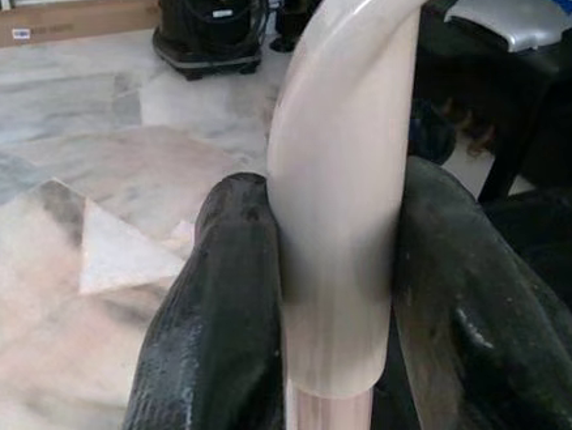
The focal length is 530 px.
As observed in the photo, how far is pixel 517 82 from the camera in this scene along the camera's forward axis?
0.799 metres

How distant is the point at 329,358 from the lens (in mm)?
99

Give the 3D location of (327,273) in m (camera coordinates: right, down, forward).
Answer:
(0.006, 0.009, 0.084)

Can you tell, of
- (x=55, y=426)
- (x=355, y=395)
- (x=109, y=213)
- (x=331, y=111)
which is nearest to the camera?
(x=331, y=111)

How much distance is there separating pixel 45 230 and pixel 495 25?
86.4cm

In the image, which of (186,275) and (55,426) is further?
(55,426)

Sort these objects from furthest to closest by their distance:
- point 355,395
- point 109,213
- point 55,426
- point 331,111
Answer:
1. point 109,213
2. point 55,426
3. point 355,395
4. point 331,111

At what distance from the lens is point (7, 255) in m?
0.958

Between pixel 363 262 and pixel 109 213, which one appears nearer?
pixel 363 262

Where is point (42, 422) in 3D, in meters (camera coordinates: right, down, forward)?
(-0.350, 0.298, 0.753)

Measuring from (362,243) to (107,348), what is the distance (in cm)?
84.3

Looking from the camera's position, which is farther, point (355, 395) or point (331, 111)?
point (355, 395)

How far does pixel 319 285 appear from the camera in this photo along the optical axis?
3.39 inches

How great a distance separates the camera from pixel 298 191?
0.254ft

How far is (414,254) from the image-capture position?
76 millimetres

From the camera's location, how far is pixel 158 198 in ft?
3.609

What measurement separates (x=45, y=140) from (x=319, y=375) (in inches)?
49.92

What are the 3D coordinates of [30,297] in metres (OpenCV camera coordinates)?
(-0.441, 0.142, 0.898)

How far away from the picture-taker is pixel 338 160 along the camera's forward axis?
0.073 m

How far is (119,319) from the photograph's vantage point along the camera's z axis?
0.881 m

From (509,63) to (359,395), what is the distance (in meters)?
0.782

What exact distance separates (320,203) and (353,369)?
41 millimetres

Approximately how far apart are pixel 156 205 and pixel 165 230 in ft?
0.253
